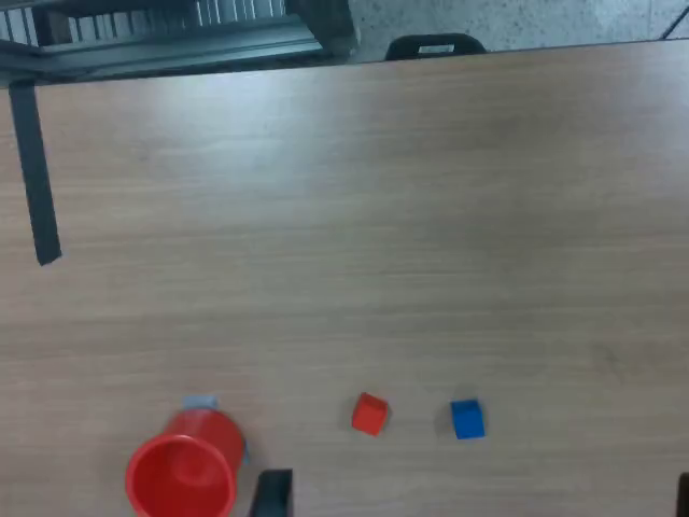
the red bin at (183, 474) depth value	63.7 centimetres
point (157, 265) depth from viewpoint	60.2 centimetres
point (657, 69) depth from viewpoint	54.5 centimetres
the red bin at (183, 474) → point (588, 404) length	38.6 centimetres
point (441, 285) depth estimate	59.2 centimetres
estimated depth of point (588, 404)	60.8 centimetres
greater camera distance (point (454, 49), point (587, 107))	point (454, 49)
